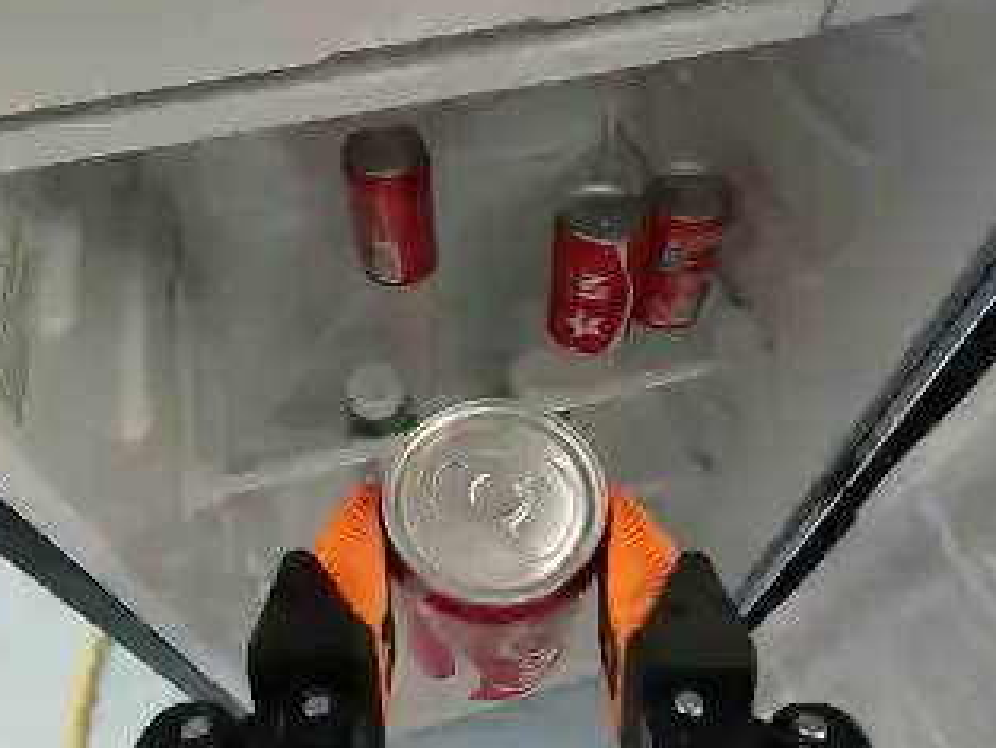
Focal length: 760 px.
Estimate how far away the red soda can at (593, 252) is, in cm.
48.1
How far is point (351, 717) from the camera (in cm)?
12.6
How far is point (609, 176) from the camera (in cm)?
68.7
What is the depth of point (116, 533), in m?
0.345
